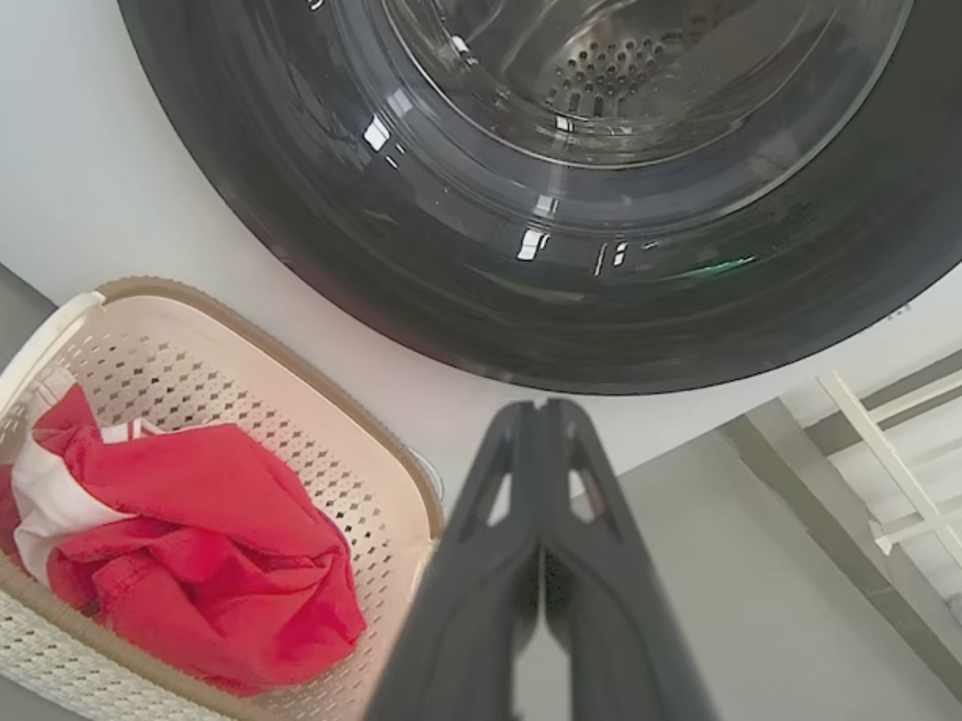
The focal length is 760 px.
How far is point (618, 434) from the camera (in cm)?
58.3
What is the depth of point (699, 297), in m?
0.475
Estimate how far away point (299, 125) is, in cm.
43.4
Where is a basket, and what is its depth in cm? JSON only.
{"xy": [172, 363], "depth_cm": 55.2}
